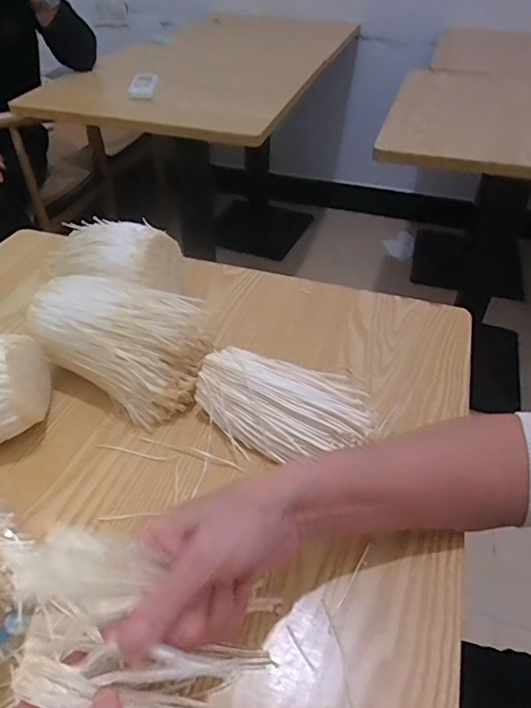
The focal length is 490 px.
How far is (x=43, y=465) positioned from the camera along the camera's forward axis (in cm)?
40.4

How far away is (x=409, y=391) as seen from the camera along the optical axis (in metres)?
0.464

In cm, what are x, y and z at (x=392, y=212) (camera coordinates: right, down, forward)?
(58.5, -65.2, 225.5)

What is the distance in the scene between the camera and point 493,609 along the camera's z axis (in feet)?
3.127

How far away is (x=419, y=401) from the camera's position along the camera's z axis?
1.472 ft

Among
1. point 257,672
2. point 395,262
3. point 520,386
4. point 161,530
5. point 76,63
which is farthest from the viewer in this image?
point 395,262

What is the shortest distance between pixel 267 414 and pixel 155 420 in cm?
10.1

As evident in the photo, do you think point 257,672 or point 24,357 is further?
point 24,357

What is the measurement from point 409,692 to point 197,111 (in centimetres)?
141.5

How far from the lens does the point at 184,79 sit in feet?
4.384

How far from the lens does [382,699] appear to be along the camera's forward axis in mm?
282

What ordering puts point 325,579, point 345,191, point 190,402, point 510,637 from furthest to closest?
point 345,191 → point 510,637 → point 190,402 → point 325,579

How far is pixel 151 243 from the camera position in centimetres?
49.2

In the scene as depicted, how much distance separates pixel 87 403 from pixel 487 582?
2.919 feet

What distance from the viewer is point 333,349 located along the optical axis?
0.505m

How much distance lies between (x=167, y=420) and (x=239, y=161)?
2080mm

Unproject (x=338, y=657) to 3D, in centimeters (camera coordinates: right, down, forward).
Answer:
(4.4, 18.5, 29.9)

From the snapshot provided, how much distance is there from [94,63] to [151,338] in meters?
1.249

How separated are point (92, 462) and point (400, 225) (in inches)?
84.60

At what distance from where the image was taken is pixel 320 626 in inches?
12.31

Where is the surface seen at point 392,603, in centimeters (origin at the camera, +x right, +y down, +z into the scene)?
(8.4, 16.4, 32.2)

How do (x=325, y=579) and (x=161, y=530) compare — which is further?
(x=325, y=579)

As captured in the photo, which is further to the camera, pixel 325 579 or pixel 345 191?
pixel 345 191
